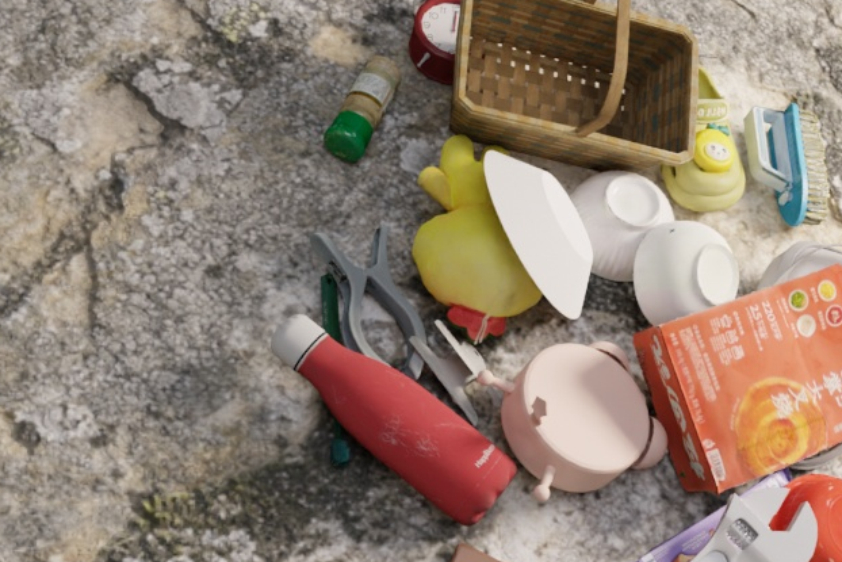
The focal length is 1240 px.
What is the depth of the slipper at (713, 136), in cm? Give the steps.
Edge pixels: (699, 68), (735, 204)
True size across the line of sight ≈ 14.8 cm
Size in pixels = √((735 − 699)² + (204 − 68)²) = 141 px
Depth = focal length × true size / size in pixels = 1240 × 14.8 / 141 = 130.2 cm
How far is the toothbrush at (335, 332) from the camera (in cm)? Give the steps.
Edge pixels: (328, 270), (340, 467)
True size across the line of sight ≈ 17.7 cm
Size in pixels = √((340 − 328)² + (467 − 270)²) = 197 px
Depth = focal length × true size / size in pixels = 1240 × 17.7 / 197 = 111.4 cm
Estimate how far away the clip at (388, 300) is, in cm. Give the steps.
Edge pixels: (374, 233), (420, 377)
True size across the line of sight ≈ 13.8 cm
Size in pixels = √((420 − 374)² + (377 − 233)²) = 151 px
Depth = focal length × true size / size in pixels = 1240 × 13.8 / 151 = 113.3 cm
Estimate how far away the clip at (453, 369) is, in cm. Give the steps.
Edge pixels: (412, 336), (480, 425)
True size across the line of sight ≈ 10.3 cm
Size in pixels = √((480 − 412)² + (425 − 336)²) = 112 px
Depth = focal length × true size / size in pixels = 1240 × 10.3 / 112 = 114.0 cm
